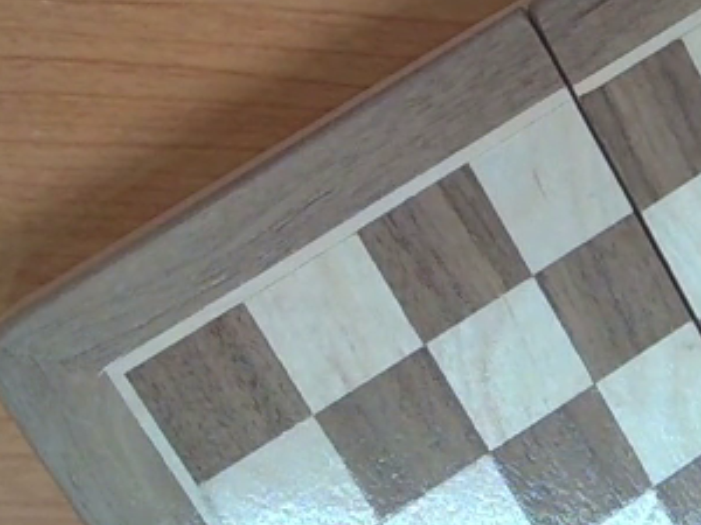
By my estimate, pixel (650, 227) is 214 mm from the camera.
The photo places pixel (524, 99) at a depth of 205 mm.
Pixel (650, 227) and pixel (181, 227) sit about 108 mm from each other.
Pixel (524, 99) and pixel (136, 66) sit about 92 mm from each other.
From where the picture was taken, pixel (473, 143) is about 205 mm away.
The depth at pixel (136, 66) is 216 mm.
